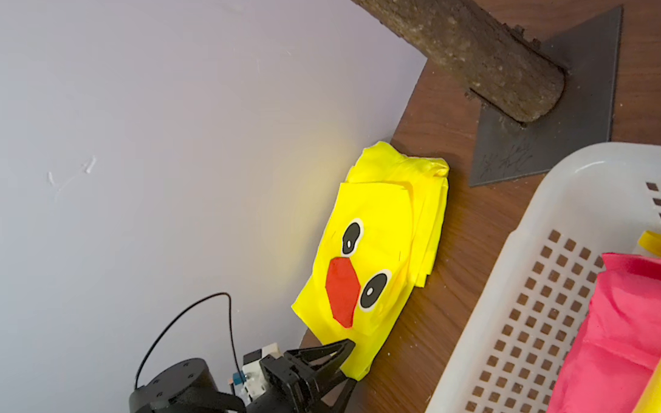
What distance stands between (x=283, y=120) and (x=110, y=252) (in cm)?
28.8

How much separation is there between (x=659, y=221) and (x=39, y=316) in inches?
26.26

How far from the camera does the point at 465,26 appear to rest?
323 mm

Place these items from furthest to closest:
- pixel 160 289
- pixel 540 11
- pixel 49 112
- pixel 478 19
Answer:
pixel 160 289, pixel 49 112, pixel 540 11, pixel 478 19

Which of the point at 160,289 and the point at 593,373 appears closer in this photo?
the point at 593,373

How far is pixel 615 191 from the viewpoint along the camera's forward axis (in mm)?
226

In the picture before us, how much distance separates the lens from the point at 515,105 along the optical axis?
373 mm

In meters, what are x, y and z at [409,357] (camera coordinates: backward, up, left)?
(-0.428, -0.153, -0.087)

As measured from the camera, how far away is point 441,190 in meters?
0.44

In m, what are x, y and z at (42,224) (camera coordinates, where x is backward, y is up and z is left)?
(-0.524, -0.023, 0.355)

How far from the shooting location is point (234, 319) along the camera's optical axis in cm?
64.8

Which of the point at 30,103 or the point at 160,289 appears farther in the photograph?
the point at 160,289

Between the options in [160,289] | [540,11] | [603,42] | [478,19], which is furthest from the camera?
[160,289]

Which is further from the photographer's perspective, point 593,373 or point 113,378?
point 113,378

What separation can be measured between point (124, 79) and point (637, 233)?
53.8 centimetres

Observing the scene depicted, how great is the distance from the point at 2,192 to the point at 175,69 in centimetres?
24.3

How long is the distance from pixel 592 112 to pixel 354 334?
335 mm

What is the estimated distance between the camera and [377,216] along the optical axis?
534 mm

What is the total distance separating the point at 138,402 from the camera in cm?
35.3

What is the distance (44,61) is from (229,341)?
42.4 centimetres

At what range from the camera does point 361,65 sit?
0.62 metres

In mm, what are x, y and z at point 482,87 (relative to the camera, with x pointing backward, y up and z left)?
(-362, 97, -135)

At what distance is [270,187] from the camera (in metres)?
0.61
